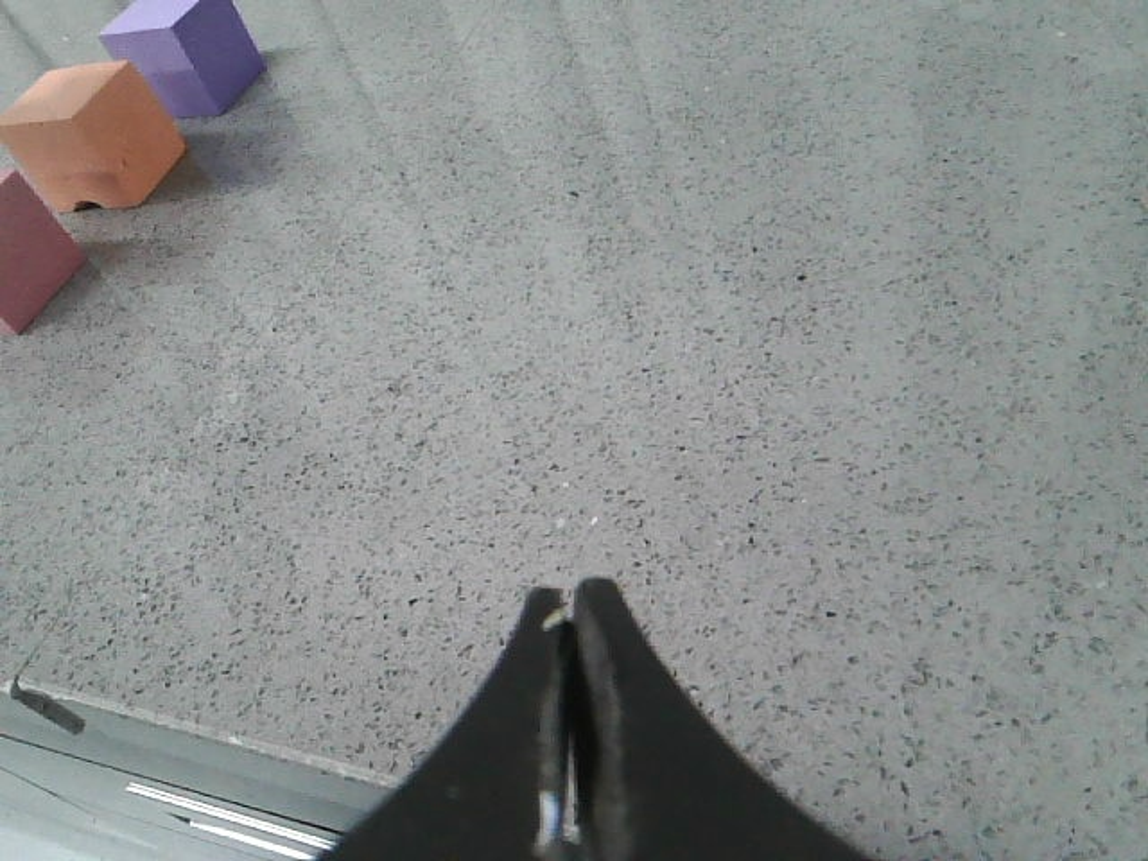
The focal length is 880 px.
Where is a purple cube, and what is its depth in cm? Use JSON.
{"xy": [192, 49], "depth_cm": 54.4}
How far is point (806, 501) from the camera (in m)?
0.279
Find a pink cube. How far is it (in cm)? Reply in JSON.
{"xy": [42, 255], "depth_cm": 45.6}
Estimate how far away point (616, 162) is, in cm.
43.0
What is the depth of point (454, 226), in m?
0.427
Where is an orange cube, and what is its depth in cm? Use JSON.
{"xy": [94, 139], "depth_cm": 48.2}
